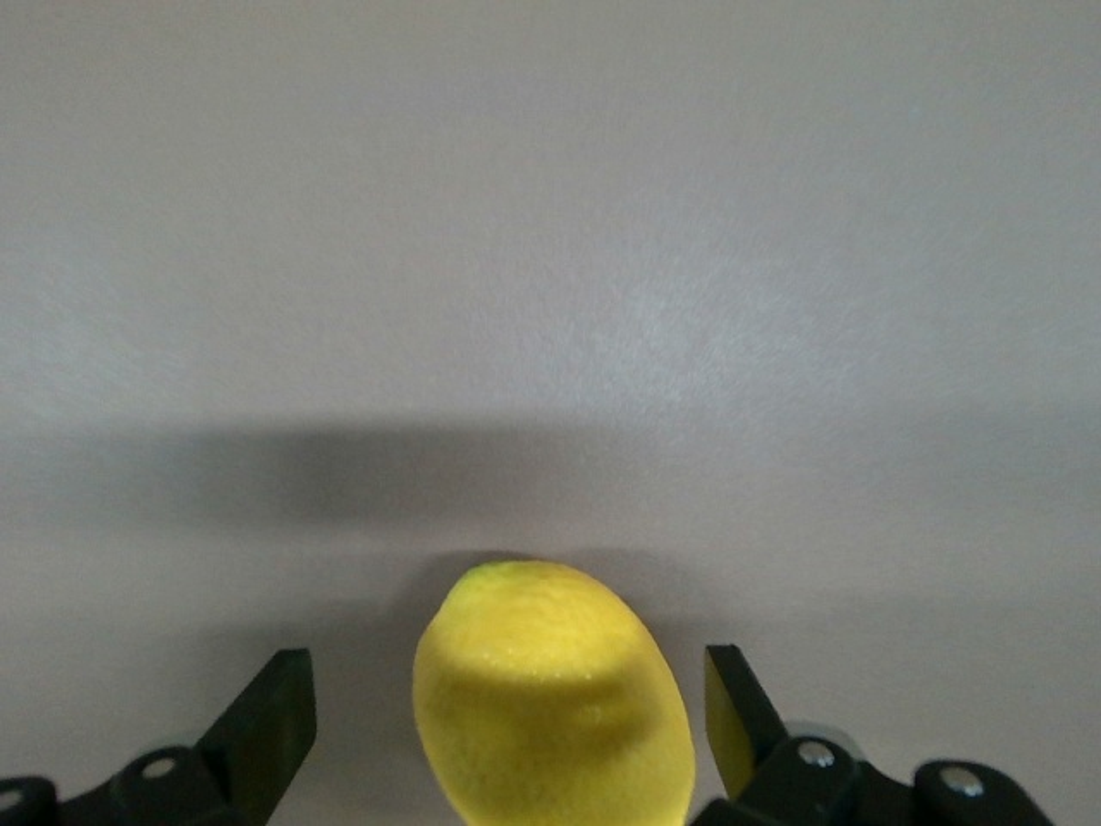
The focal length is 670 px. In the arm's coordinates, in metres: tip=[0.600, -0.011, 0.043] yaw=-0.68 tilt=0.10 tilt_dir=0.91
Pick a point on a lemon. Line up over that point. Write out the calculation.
Lemon: at (547, 706)
Spot straight below the gripper: (511, 658)
Error right in the picture ≈ 0.009 m
Error up in the picture ≈ -0.008 m
Picture right, in the arm's axes = (cos(yaw), sin(yaw)) = (cos(-0.68), sin(-0.68)) = (0.778, -0.629)
Picture up, in the arm's axes = (-sin(yaw), cos(yaw)) = (0.629, 0.778)
Move = error right * picture right + error up * picture up = 0.009 * (0.778, -0.629) + (-0.008) * (0.629, 0.778) = (0.002, -0.012) m
New position = tip + move = (0.600, -0.011) + (0.002, -0.012) = (0.602, -0.023) m
Length of the move = sqrt(0.002^2 + (-0.012)^2) = 0.012 m
Lined up before moving (within 0.02 m)? 0.012 < 0.02, so yes
